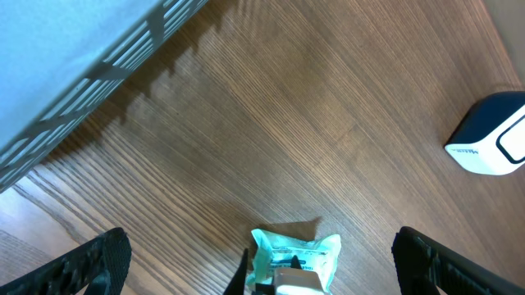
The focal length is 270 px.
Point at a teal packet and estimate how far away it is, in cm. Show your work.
Position in the image: (316, 252)
Endpoints: (254, 258), (336, 264)
Size in pixels = √((336 − 254)² + (264 − 258)²) = 82 px
Real size ≈ 11.2 cm
Depth = focal length × real size / size in pixels = 270 × 11.2 / 82 = 36.9 cm
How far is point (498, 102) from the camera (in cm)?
39.3
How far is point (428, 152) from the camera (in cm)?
42.4
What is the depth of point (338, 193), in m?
0.39
